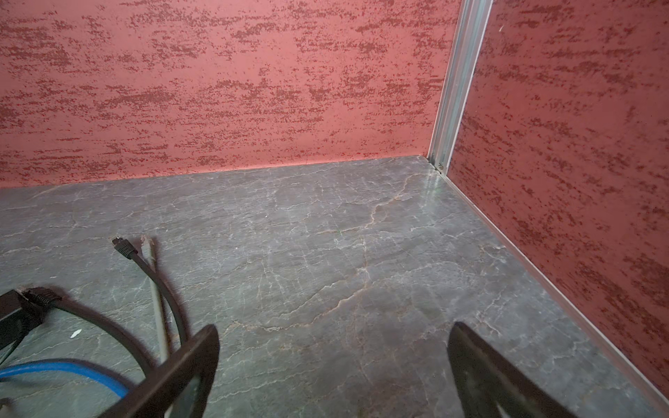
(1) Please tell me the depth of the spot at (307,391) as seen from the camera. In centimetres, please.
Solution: The spot at (307,391) sits about 17.5 centimetres away.
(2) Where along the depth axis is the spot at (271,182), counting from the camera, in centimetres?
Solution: Estimated at 40.5 centimetres.
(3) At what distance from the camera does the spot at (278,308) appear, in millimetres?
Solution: Maybe 227 millimetres.
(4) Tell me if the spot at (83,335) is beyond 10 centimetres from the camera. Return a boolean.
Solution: true
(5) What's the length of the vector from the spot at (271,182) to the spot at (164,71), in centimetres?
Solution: Roughly 23.1 centimetres in a straight line.
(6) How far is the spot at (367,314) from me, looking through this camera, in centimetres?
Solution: Its depth is about 22.0 centimetres.
